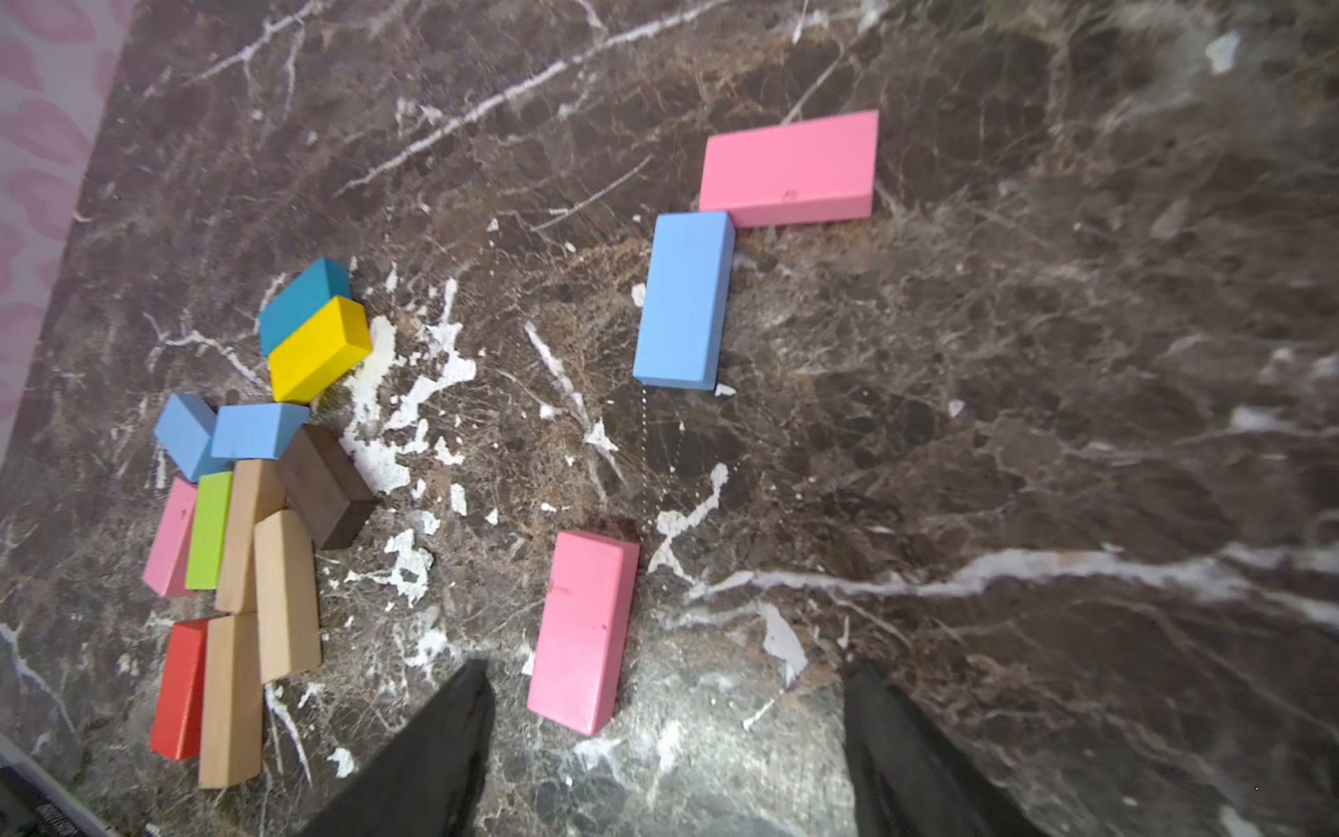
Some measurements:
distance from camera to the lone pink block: 17cm
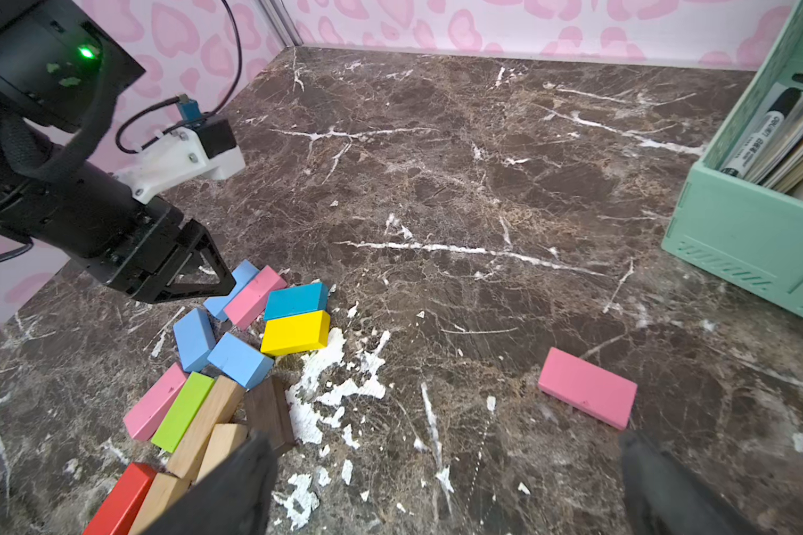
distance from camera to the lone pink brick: 25cm
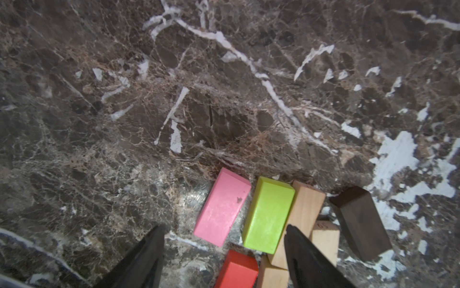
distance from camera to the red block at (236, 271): 15cm
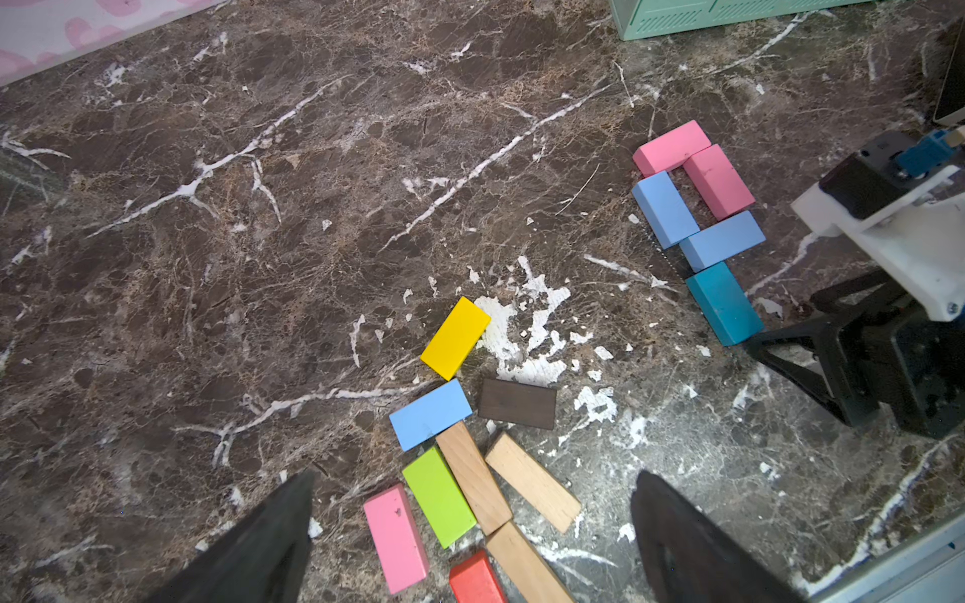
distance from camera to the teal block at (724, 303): 28cm
